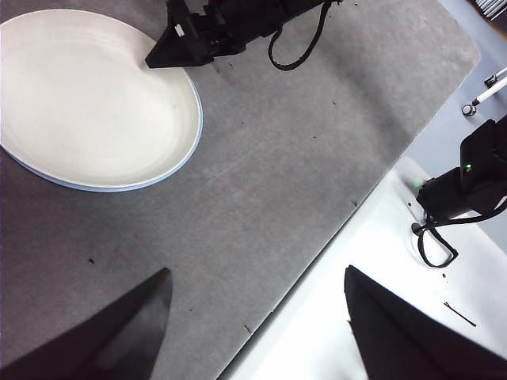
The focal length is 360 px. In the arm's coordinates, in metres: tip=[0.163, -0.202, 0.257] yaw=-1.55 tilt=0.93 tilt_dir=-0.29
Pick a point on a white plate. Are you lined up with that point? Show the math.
White plate: pixel (96, 122)
Going straight down, the gripper lands at: (161, 348)
Gap right in the picture: about -0.093 m
Gap up in the picture: about 0.204 m
Picture right, in the arm's axes = (cos(yaw), sin(yaw)) = (cos(-1.55), sin(-1.55)) = (0.021, -1.000)
Picture up, in the arm's axes = (-sin(yaw), cos(yaw)) = (1.000, 0.021)
Move = gap right * picture right + gap up * picture up = -0.093 * (0.021, -1.000) + 0.204 * (1.000, 0.021) = (0.202, 0.097) m
New position = tip + move = (0.163, -0.202) + (0.202, 0.097) = (0.365, -0.105) m
Length of the move = sqrt(0.202^2 + 0.097^2) = 0.224 m
Lined up (within 0.02 m)? 0.224 >= 0.02, so no
